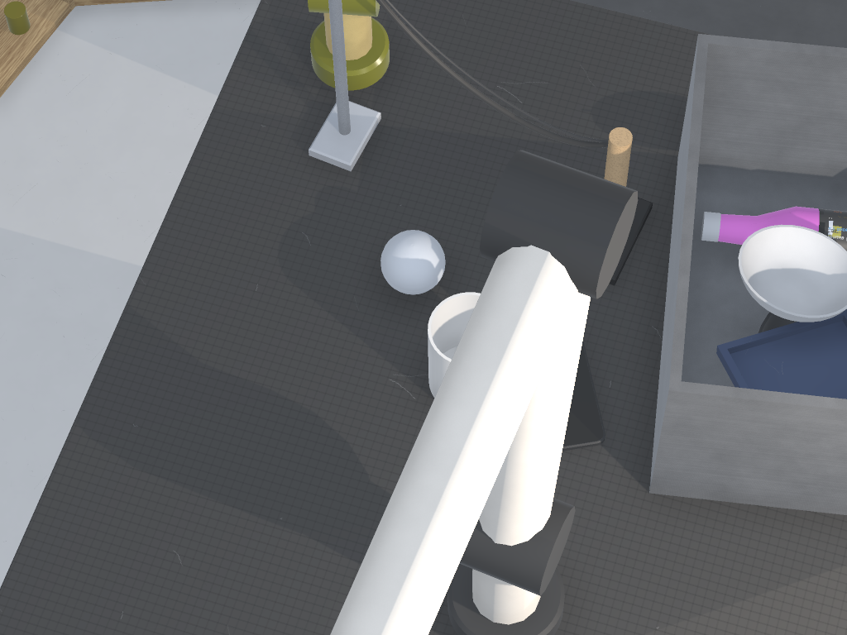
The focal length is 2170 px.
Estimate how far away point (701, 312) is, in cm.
223.5
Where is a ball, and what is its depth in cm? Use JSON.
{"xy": [413, 262], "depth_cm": 219.9}
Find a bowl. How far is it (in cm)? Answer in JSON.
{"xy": [795, 272], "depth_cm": 219.6}
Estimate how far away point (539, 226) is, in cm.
155.7
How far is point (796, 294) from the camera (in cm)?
217.6
